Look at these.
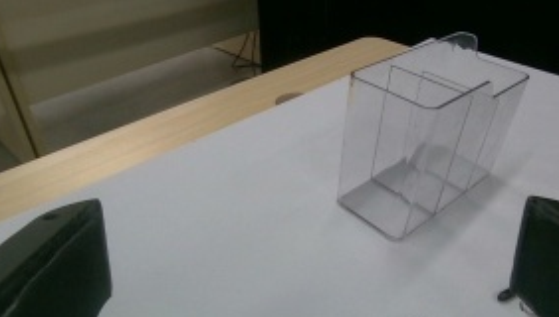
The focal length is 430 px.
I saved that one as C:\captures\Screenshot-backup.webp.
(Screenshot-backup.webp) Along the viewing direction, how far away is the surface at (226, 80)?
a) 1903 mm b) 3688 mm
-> a) 1903 mm
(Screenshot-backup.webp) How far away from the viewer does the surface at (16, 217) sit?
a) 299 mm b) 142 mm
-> a) 299 mm
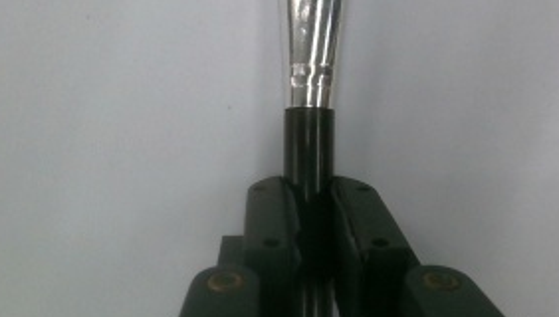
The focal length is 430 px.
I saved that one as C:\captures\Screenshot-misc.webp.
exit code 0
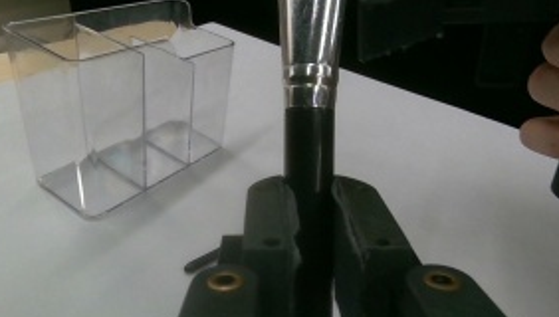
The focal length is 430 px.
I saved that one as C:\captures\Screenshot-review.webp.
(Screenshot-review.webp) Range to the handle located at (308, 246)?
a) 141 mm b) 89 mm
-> b) 89 mm
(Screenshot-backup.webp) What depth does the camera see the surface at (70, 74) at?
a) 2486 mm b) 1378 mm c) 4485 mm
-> b) 1378 mm
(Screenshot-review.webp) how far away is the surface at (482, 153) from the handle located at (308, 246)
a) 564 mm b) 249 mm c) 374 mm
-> c) 374 mm
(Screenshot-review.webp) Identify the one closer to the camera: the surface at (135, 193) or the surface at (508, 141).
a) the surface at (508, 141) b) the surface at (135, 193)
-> b) the surface at (135, 193)
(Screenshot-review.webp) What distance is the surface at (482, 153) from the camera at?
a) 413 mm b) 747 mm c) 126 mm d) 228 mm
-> a) 413 mm
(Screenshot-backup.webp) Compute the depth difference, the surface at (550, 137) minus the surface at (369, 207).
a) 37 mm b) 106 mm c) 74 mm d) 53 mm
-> b) 106 mm
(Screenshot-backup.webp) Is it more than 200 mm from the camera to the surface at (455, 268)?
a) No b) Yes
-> b) Yes
